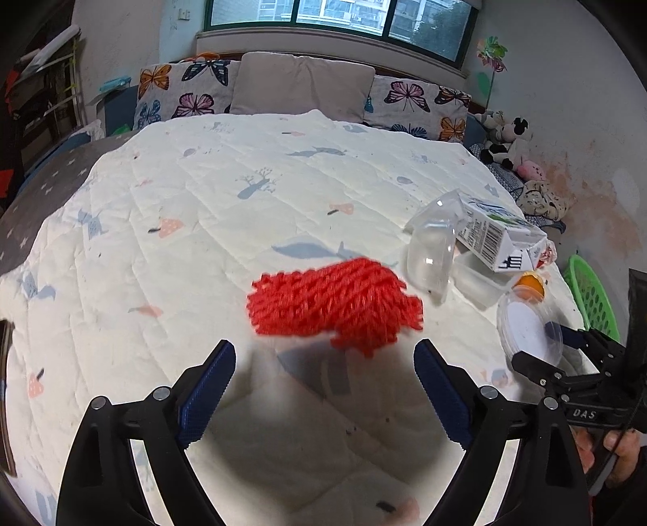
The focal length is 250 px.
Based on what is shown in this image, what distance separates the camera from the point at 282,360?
0.149 meters

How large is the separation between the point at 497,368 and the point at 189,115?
4.020ft

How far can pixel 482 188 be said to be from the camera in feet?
1.228

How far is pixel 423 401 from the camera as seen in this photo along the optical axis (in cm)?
14.1

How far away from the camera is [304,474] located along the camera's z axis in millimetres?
106

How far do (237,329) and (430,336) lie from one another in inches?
5.51

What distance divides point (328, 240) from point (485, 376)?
17.9 cm

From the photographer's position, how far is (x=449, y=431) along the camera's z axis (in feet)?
0.220

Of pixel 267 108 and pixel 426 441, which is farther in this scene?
pixel 267 108

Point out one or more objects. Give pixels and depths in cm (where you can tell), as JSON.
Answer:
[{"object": "bed", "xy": [170, 251], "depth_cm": 18.7}, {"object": "red net", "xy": [336, 308]}]

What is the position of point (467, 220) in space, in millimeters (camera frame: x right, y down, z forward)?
(142, -53, 211)

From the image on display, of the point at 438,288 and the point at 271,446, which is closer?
the point at 271,446

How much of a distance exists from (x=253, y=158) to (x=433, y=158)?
0.333 meters

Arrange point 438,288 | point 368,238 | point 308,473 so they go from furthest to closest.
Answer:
point 368,238, point 438,288, point 308,473

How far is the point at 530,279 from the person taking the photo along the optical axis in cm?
20.3

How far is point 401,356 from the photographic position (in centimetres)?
16.0

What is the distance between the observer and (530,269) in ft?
0.581

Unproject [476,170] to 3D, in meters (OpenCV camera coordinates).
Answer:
(0.333, -0.225, 0.427)
